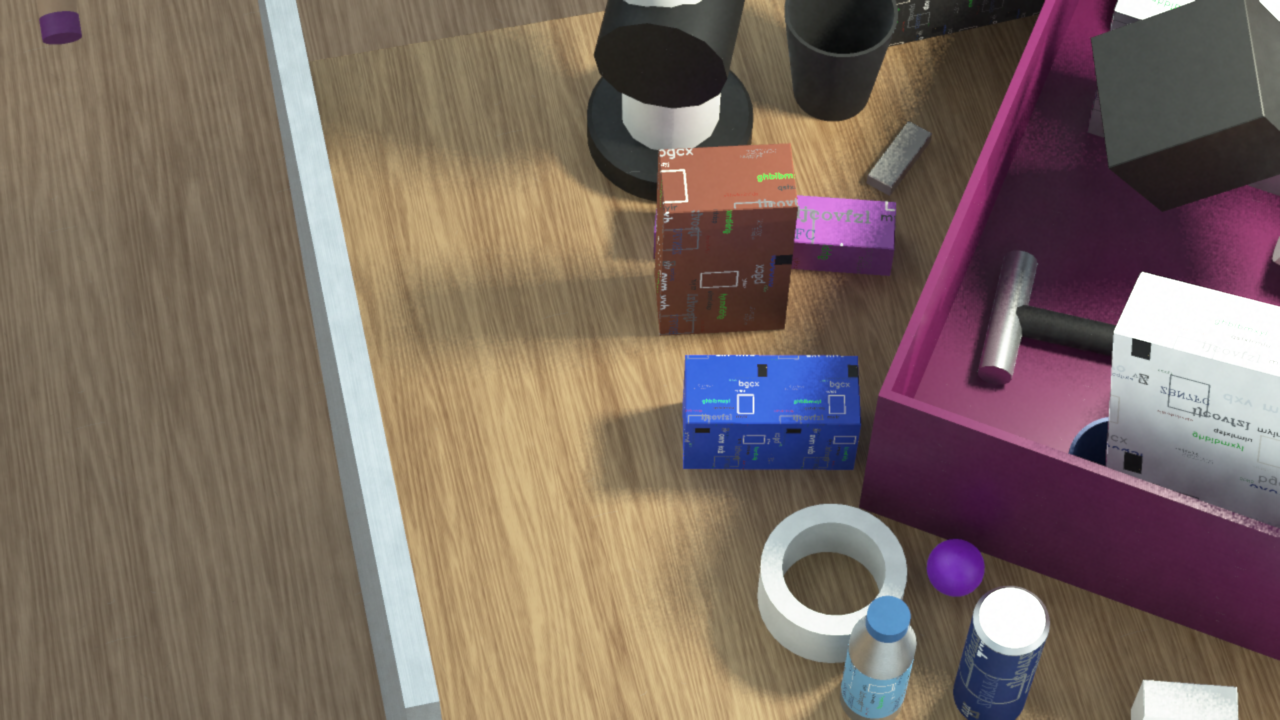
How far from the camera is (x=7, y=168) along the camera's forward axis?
318.6cm

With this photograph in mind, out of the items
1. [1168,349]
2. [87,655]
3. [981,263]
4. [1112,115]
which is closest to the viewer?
[1168,349]

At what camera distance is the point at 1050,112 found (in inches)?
89.21

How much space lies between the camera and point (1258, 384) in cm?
185.2

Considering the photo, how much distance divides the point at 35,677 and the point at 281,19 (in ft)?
4.086

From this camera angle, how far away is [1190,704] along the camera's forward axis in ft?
6.357

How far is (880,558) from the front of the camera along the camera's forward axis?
2.012m

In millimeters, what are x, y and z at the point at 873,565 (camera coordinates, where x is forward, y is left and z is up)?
(2035, -174, -153)

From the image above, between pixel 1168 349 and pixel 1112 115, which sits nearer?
pixel 1168 349

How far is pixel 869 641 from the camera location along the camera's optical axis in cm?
189.1

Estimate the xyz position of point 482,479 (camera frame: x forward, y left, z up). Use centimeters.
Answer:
(208.6, 12.0, -9.1)

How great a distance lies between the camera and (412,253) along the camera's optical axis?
219.0cm

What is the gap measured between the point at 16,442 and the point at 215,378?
0.227 meters

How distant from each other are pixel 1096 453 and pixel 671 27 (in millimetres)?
455

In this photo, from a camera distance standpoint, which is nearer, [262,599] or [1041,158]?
[1041,158]

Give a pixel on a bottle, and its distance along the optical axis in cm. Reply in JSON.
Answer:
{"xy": [878, 661], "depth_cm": 189.7}

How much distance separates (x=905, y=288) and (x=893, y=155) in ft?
0.396

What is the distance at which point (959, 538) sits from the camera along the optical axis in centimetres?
205.5
